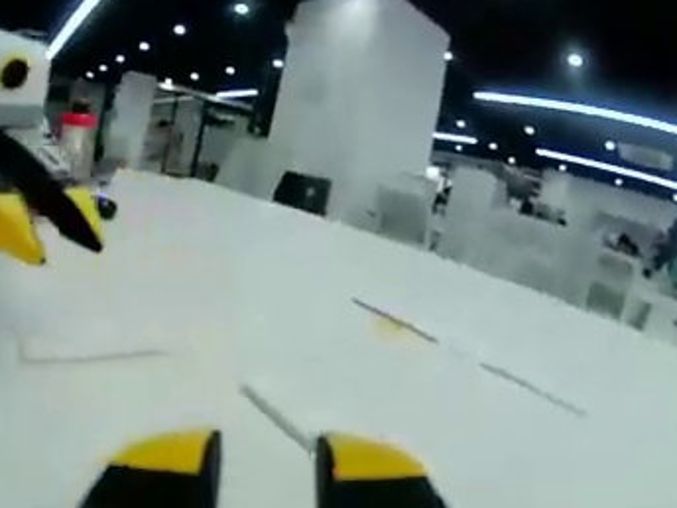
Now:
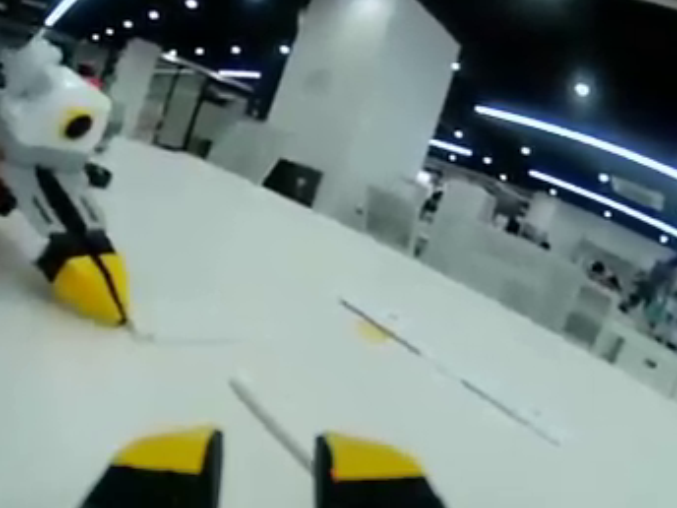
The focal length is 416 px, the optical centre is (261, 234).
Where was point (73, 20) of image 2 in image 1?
[65, 61]
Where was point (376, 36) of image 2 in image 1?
[366, 37]
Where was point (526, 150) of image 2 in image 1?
[530, 130]
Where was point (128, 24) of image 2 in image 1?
[121, 58]
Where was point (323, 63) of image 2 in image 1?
[317, 72]
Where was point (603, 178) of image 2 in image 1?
[609, 146]
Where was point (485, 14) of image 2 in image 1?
[469, 0]
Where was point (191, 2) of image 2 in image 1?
[180, 29]
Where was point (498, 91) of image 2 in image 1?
[494, 75]
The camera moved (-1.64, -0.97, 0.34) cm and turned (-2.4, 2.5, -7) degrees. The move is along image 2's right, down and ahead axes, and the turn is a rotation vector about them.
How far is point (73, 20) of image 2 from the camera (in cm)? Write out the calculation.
In image 1: (65, 61)
Lens distortion: too large to triangulate
Depth by eye ≈ 537.5 cm
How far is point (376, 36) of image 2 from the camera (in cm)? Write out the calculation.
In image 1: (366, 37)
Lens distortion: too large to triangulate
Depth by eye ≈ 282.7 cm
